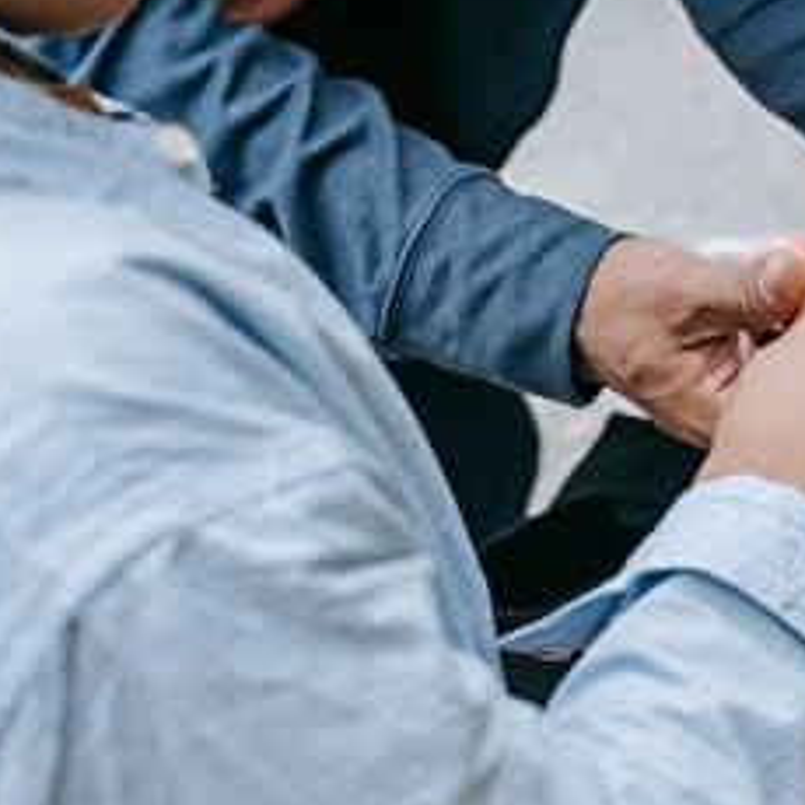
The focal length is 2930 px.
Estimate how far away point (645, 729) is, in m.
0.83
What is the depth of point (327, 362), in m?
0.81
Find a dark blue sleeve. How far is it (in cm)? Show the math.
Position in the image: (358, 194)
Endpoints: (120, 26), (575, 383)
Apparent size = sqrt((575 - 120)^2 + (383 - 26)^2) = 578 px
Actual size: about 22.4 cm
Distance from the camera = focal length * actual size / apparent size = 2930 * 22.4 / 578 = 113.6 cm
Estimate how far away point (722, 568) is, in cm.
84.4
